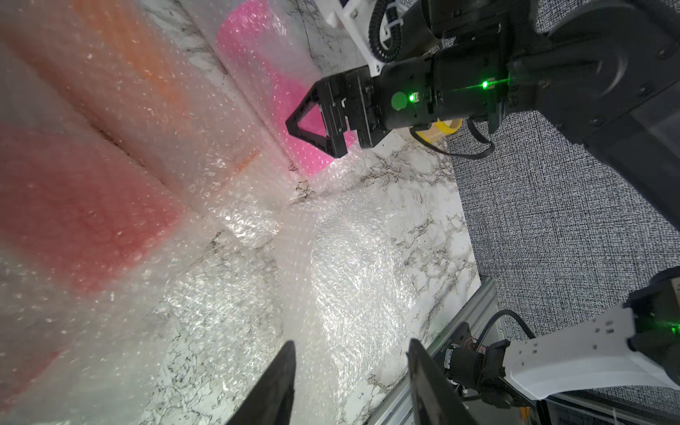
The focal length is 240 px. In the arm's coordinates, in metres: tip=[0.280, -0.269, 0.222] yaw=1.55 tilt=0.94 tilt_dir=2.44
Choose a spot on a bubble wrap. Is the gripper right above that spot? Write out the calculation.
Bubble wrap: at (348, 294)
Going straight down, the gripper lands at: (347, 351)
Gap right in the image ≈ 0.176 m
Gap up in the image ≈ -0.002 m
Image right, in the arm's axes = (cos(yaw), sin(yaw)) = (cos(1.55), sin(1.55)) = (0.021, 1.000)
Image up, in the arm's axes = (-sin(yaw), cos(yaw)) = (-1.000, 0.021)
Move = gap right × image right + gap up × image up = 0.176 × (0.021, 1.000) + (-0.002) × (-1.000, 0.021) = (0.006, 0.176) m
Goal = tip + move = (0.280, -0.269) + (0.006, 0.176) = (0.286, -0.093) m
Distance to move = √(0.006² + 0.176²) = 0.176 m
Lined up (within 0.02 m)? 0.176 ≥ 0.02, so no
